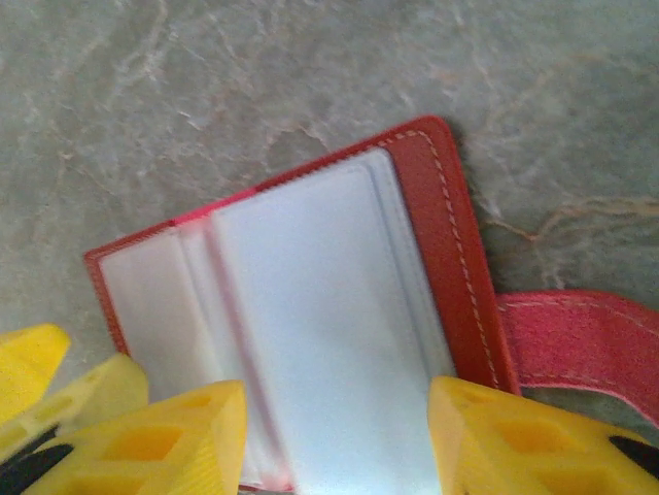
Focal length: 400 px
Side of the red strap @ x=587, y=340 with respect to the end effector: left or right? right
How much does the wrist need to advance for the fingertips to be even with the card holder @ x=309, y=309? (in cm) 2.3 cm
How far should the fingers shift up or down, in the wrist frame, to be in line with the card holder @ x=309, y=309? (in cm) up 0.8 cm
How far left or right of the fingertips is the card holder @ x=309, y=309? (in cm) left 0.7 cm
